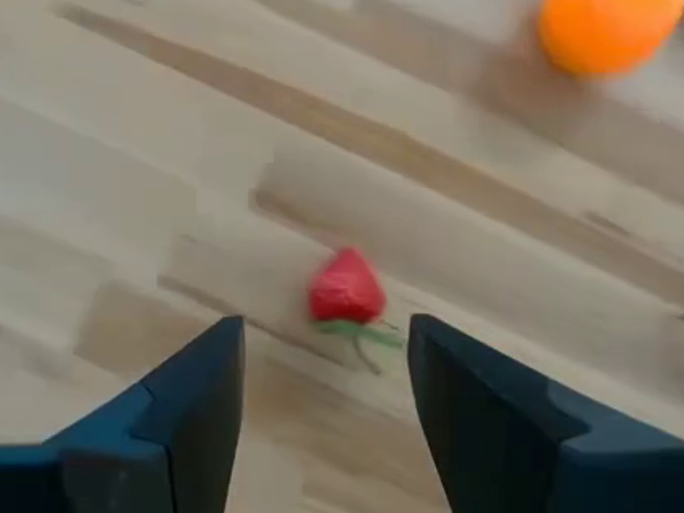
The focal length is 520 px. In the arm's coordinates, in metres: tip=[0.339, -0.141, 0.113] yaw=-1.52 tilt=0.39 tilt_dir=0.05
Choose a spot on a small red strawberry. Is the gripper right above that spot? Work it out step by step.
Small red strawberry: at (346, 291)
Spot straight below the gripper: (305, 301)
Gap right in the image ≈ 0.016 m
Gap up in the image ≈ 0.005 m
Image right, in the arm's axes = (cos(yaw), sin(yaw)) = (cos(-1.52), sin(-1.52)) = (0.051, -0.999)
Image up, in the arm's axes = (-sin(yaw), cos(yaw)) = (0.999, 0.051)
Move = gap right × image right + gap up × image up = 0.016 × (0.051, -0.999) + 0.005 × (0.999, 0.051) = (0.006, -0.016) m
New position = tip + move = (0.339, -0.141) + (0.006, -0.016) = (0.345, -0.157) m
Distance to move = √(0.006² + (-0.016)²) = 0.017 m
Lined up (within 0.02 m)? 0.017 < 0.02, so yes
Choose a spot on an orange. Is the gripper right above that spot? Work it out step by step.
Orange: at (610, 12)
Spot straight below the gripper: (305, 301)
Gap right in the image ≈ 0.118 m
Gap up in the image ≈ 0.115 m
Image right, in the arm's axes = (cos(yaw), sin(yaw)) = (cos(-1.52), sin(-1.52)) = (0.051, -0.999)
Image up, in the arm's axes = (-sin(yaw), cos(yaw)) = (0.999, 0.051)
Move = gap right × image right + gap up × image up = 0.118 × (0.051, -0.999) + 0.115 × (0.999, 0.051) = (0.121, -0.112) m
New position = tip + move = (0.339, -0.141) + (0.121, -0.112) = (0.460, -0.253) m
Distance to move = √(0.121² + (-0.112)²) = 0.165 m
Lined up (within 0.02 m)? 0.165 ≥ 0.02, so no
